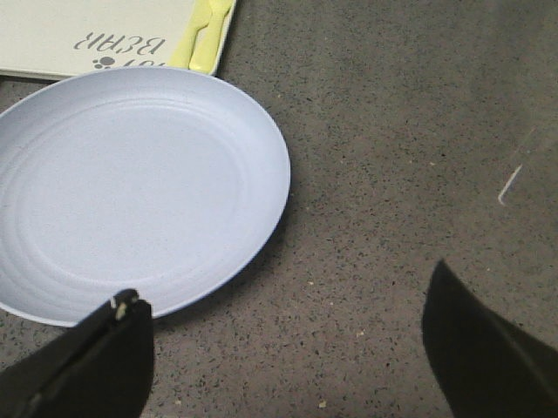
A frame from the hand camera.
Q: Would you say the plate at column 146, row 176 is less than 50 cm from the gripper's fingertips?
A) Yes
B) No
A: A
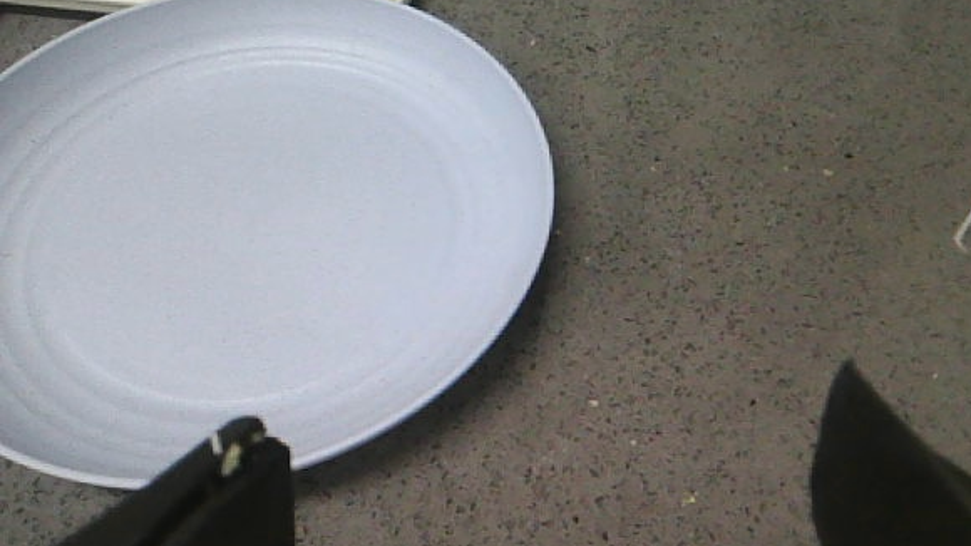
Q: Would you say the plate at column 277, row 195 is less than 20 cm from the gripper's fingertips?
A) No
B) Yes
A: A
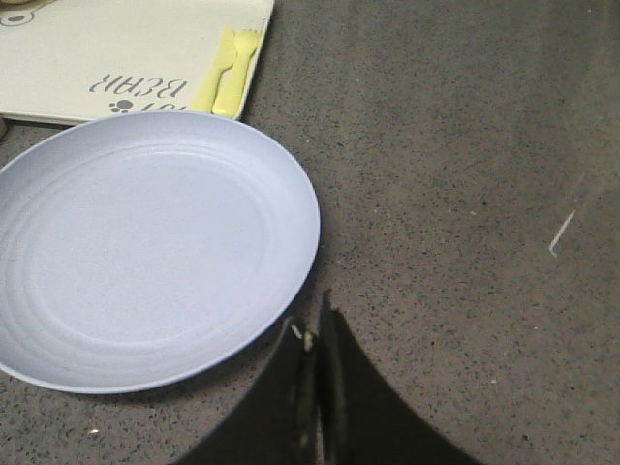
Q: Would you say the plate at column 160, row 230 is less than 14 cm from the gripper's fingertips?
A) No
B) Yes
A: A
